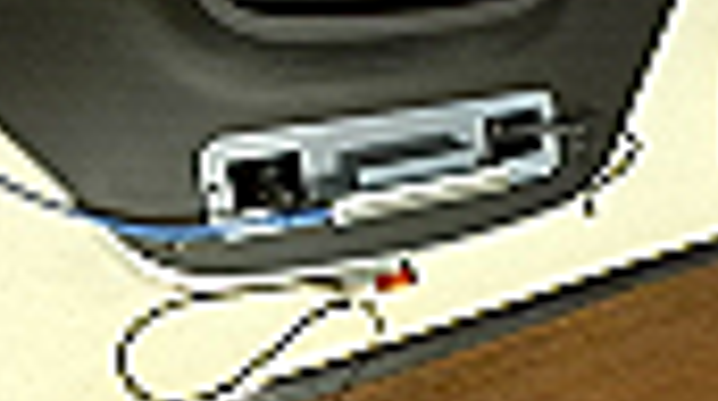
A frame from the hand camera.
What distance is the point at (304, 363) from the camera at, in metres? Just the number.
0.855
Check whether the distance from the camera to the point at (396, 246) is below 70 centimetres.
Yes
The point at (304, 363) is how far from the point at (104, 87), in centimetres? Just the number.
53.3
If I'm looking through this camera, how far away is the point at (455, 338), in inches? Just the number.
36.4
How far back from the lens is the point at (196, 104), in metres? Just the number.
0.397
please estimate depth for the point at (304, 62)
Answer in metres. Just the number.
0.412
